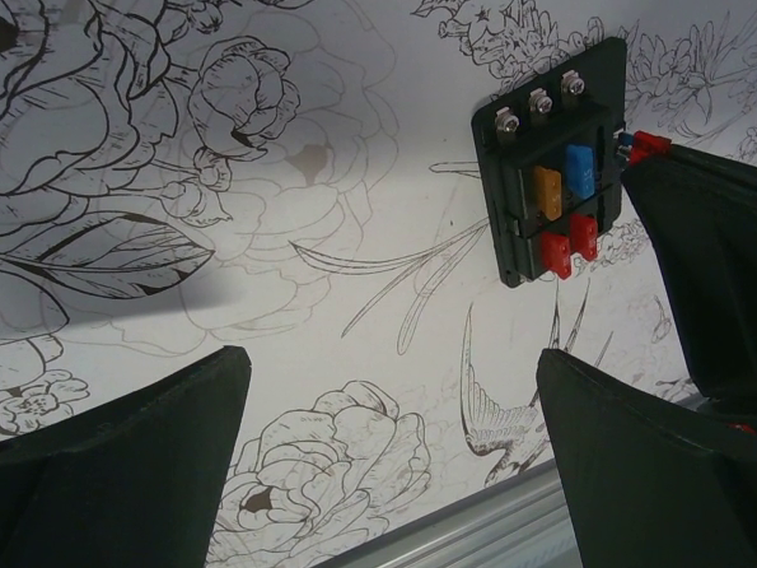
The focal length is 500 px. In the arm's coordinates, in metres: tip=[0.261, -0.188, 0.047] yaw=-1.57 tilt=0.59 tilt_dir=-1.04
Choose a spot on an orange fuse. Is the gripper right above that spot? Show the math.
Orange fuse: pixel (547, 191)
Spot straight below the gripper: (321, 289)
Gap right in the picture ≈ 0.082 m
Gap up in the picture ≈ 0.028 m
Picture right, in the arm's axes = (cos(yaw), sin(yaw)) = (cos(-1.57), sin(-1.57)) = (0.001, -1.000)
Picture up, in the arm's axes = (-sin(yaw), cos(yaw)) = (1.000, 0.001)
Move = gap right × picture right + gap up × picture up = 0.082 × (0.001, -1.000) + 0.028 × (1.000, 0.001) = (0.028, -0.082) m
New position = tip + move = (0.261, -0.188) + (0.028, -0.082) = (0.289, -0.270) m
Length of the move = √(0.028² + (-0.082)²) = 0.087 m
Lined up (within 0.02 m)? 0.087 ≥ 0.02, so no
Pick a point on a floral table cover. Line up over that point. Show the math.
Floral table cover: pixel (308, 181)
Spot straight below the gripper: (321, 289)
Gap right in the picture ≈ -0.001 m
Gap up in the picture ≈ 0.041 m
Picture right, in the arm's axes = (cos(yaw), sin(yaw)) = (cos(-1.57), sin(-1.57)) = (0.001, -1.000)
Picture up, in the arm's axes = (-sin(yaw), cos(yaw)) = (1.000, 0.001)
Move = gap right × picture right + gap up × picture up = -0.001 × (0.001, -1.000) + 0.041 × (1.000, 0.001) = (0.041, 0.001) m
New position = tip + move = (0.261, -0.188) + (0.041, 0.001) = (0.302, -0.187) m
Length of the move = √(0.041² + 0.001²) = 0.041 m
Lined up before moving (within 0.02 m)? 0.041 ≥ 0.02, so no
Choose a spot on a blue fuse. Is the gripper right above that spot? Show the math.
Blue fuse: pixel (576, 168)
Spot straight below the gripper: (321, 289)
Gap right in the picture ≈ 0.094 m
Gap up in the picture ≈ 0.035 m
Picture right, in the arm's axes = (cos(yaw), sin(yaw)) = (cos(-1.57), sin(-1.57)) = (0.001, -1.000)
Picture up, in the arm's axes = (-sin(yaw), cos(yaw)) = (1.000, 0.001)
Move = gap right × picture right + gap up × picture up = 0.094 × (0.001, -1.000) + 0.035 × (1.000, 0.001) = (0.035, -0.094) m
New position = tip + move = (0.261, -0.188) + (0.035, -0.094) = (0.296, -0.282) m
Length of the move = √(0.035² + (-0.094)²) = 0.100 m
Lined up (within 0.02 m)? 0.100 ≥ 0.02, so no
